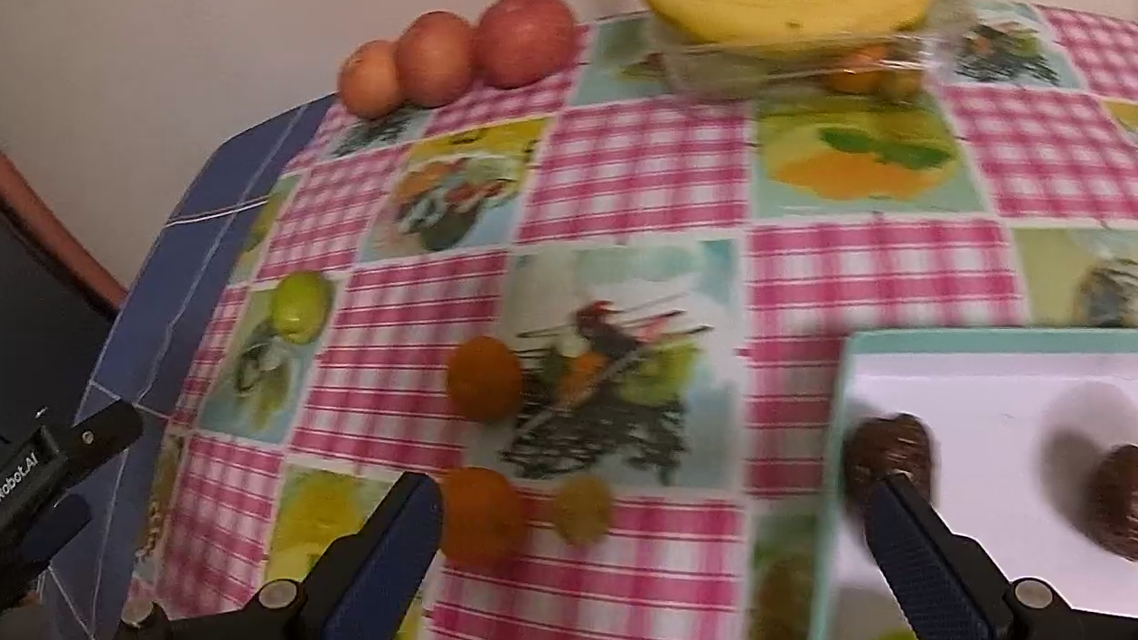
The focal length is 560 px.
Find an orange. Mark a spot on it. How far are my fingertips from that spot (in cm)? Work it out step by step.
Where the fingertips would meet: pixel (654, 477), depth ≈ 12.9 cm
Orange: pixel (484, 371), depth ≈ 22.6 cm
Forward = object depth - fingertip depth = 22.6 - 12.9 = 9.7 cm
Right of the fingertips ≈ -7.1 cm
Down from the fingertips ≈ -1.7 cm
Total distance = sqrt(forward^2 + right^2 + down^2) = sqrt(9.7^2 + (-7.1)^2 + (-1.7)^2) = 12.1 cm
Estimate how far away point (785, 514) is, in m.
0.193
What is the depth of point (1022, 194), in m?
0.227
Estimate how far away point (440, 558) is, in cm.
21.4
